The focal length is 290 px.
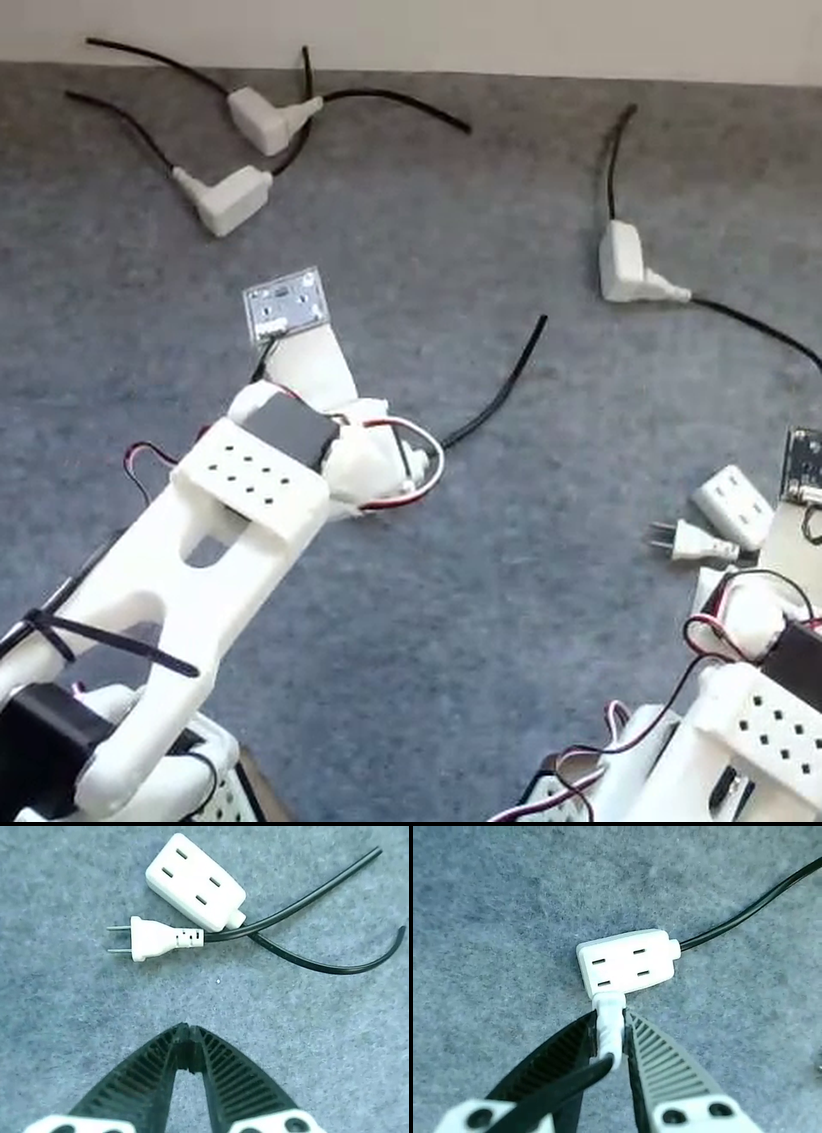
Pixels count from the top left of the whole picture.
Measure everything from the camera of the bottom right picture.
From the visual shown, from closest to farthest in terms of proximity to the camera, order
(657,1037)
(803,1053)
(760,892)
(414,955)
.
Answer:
(657,1037) < (414,955) < (760,892) < (803,1053)

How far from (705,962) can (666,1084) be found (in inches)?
4.45

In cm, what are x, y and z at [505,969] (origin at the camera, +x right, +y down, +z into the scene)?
(-6.2, -0.6, 15.9)

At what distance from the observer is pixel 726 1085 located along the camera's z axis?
208 millimetres

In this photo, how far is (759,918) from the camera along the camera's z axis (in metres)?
0.183

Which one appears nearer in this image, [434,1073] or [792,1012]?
[434,1073]

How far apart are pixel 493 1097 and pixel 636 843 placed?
14.0 centimetres

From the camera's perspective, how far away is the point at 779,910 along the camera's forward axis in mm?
184

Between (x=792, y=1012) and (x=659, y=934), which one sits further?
(x=792, y=1012)

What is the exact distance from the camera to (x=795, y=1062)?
21.5 centimetres

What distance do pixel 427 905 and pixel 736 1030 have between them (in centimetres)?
19.8

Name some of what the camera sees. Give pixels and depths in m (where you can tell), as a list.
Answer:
- white rectangular outlet block (627,962): 0.154 m
- white two-prong plug (608,1034): 0.117 m
- grey felt-like counter (489,921): 0.152 m
- black cord (750,912)

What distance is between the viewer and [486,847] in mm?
144

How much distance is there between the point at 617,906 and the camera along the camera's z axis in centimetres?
16.4

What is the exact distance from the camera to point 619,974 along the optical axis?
154 mm

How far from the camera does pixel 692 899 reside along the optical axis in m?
0.172

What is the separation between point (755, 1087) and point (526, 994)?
17.6cm

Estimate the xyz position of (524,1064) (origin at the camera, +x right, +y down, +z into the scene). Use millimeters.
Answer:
(-30, 27, 93)
